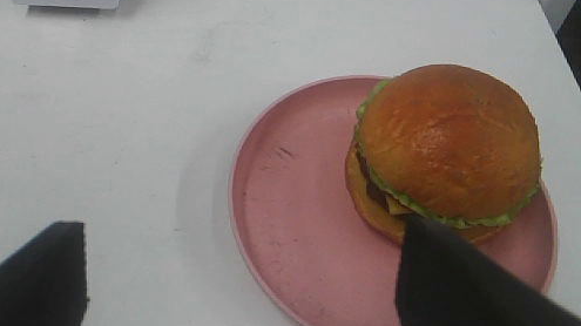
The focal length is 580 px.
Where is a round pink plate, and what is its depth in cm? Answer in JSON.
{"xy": [311, 255], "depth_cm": 38.0}
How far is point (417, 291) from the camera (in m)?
0.111
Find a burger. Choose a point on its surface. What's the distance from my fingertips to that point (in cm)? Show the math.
Where the fingertips would meet: at (244, 261), depth ≈ 12.0 cm
Burger: at (445, 149), depth ≈ 31.9 cm
Forward = object depth − fingertip depth = 31.9 − 12.0 = 19.9 cm
Right of the fingertips ≈ 11.0 cm
Down from the fingertips ≈ -0.9 cm
Straight-line distance = √(forward² + right² + down²) = √(19.9² + 11.0² + (-0.9)²) = 22.8 cm
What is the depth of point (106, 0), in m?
0.512
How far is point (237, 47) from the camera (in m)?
0.514
